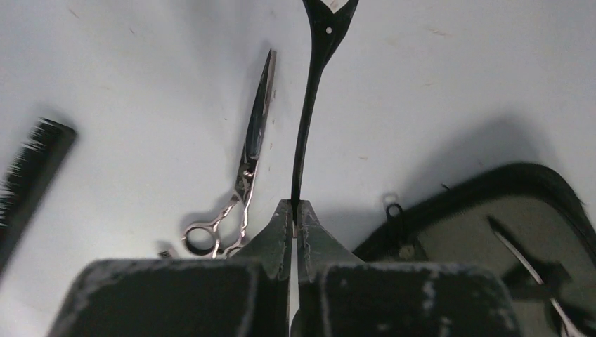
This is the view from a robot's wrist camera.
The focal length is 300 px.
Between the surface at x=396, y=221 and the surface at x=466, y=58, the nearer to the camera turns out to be the surface at x=466, y=58.
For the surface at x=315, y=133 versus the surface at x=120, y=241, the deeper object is the surface at x=120, y=241.
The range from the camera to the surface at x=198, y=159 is 19.1 centimeters.
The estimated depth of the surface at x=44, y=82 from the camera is 18.0 centimeters.
